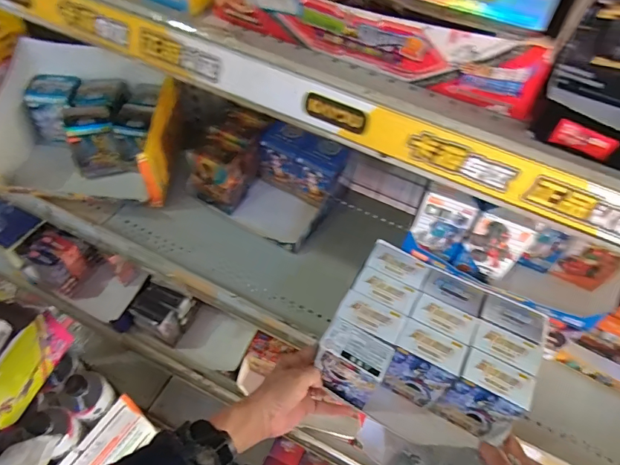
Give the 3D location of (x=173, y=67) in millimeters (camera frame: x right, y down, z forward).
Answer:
(-101, -122, 327)

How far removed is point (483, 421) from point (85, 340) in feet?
3.465

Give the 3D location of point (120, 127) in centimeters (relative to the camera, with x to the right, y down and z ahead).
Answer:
(-29.5, -16.3, 68.6)

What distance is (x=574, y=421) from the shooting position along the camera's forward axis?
1.770 feet

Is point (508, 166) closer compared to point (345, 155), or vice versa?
point (508, 166)

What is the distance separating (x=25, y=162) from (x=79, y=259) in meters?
0.234

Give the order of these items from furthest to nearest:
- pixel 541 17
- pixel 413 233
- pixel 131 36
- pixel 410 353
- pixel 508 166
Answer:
pixel 413 233 → pixel 410 353 → pixel 131 36 → pixel 508 166 → pixel 541 17

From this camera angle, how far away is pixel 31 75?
70.5cm

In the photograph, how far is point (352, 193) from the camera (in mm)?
780

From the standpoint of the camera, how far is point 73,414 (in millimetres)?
670

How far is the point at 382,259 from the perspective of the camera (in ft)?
1.736

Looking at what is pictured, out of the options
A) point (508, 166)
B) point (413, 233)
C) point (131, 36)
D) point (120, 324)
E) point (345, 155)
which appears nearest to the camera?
point (508, 166)

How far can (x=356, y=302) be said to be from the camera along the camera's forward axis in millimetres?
485

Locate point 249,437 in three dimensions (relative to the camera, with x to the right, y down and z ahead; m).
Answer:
(-0.060, 0.205, 0.431)

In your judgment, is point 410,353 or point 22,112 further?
point 22,112

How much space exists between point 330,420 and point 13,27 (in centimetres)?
83.6

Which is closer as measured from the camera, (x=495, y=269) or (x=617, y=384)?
(x=495, y=269)

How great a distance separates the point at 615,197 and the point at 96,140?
26.61 inches

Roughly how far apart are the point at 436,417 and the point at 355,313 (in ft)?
0.573

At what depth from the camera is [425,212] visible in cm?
48.7

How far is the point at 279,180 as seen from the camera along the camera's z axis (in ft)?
2.383

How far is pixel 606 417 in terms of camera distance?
54.7 centimetres

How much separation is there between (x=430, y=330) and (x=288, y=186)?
0.356m
